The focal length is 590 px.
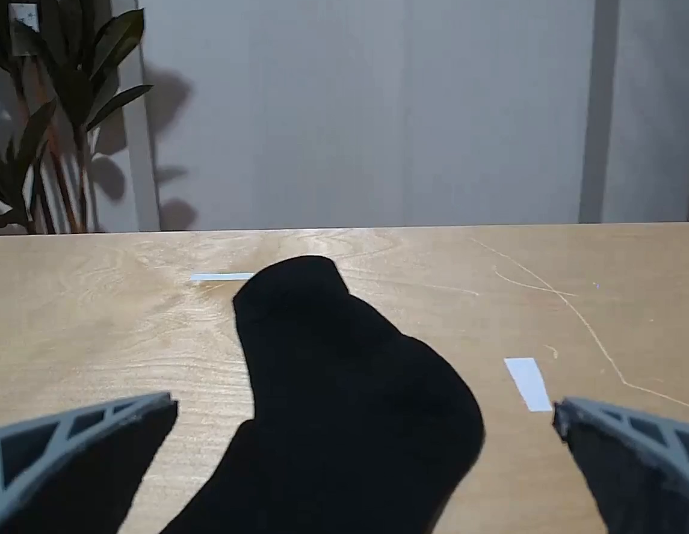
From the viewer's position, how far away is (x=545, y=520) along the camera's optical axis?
0.606 feet

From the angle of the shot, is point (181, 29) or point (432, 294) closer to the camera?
point (432, 294)

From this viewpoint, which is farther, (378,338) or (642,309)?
(642,309)

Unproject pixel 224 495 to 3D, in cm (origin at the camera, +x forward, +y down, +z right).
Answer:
(19.5, 7.7, -4.0)

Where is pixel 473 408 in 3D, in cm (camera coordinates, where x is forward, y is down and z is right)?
(23.2, 5.7, 5.1)

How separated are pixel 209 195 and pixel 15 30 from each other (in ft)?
2.390

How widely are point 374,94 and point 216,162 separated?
53.8 centimetres

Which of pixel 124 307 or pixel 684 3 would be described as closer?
pixel 124 307

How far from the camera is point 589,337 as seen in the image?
29.7 cm

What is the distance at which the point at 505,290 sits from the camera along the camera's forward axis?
355 millimetres

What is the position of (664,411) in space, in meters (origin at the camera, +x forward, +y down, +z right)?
(0.234, 0.061, 0.133)

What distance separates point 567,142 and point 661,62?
476mm

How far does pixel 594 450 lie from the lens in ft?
0.337

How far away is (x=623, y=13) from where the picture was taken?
1.664 meters

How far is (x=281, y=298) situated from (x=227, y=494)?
138 millimetres

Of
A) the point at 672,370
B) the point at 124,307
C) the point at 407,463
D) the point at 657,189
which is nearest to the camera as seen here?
the point at 407,463

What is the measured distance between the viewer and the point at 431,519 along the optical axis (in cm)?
18.9

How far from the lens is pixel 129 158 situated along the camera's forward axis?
5.396 ft

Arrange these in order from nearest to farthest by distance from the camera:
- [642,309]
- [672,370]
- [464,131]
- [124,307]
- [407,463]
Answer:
[407,463] → [672,370] → [642,309] → [124,307] → [464,131]

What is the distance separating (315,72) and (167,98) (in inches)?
18.17

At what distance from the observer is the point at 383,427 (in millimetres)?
222

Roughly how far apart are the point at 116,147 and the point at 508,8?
3.760 ft

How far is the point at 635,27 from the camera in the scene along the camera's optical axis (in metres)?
1.678
